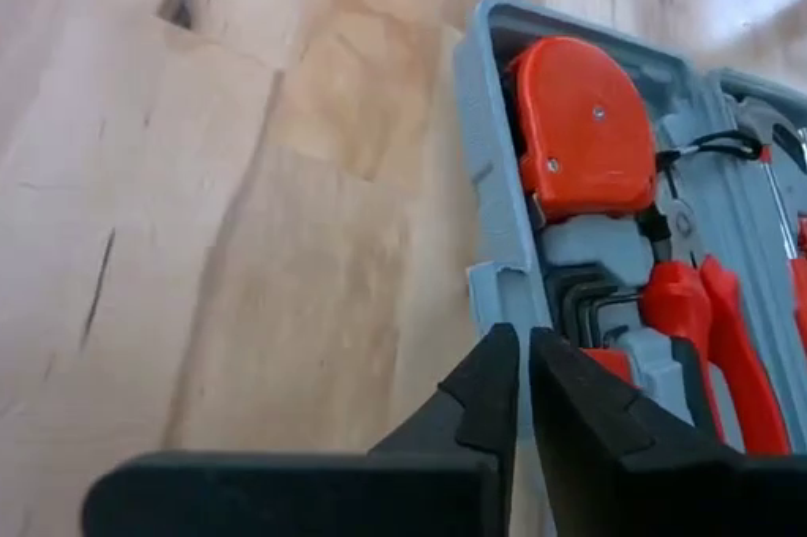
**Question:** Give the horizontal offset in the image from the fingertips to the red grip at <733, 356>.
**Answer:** 7.3 centimeters right

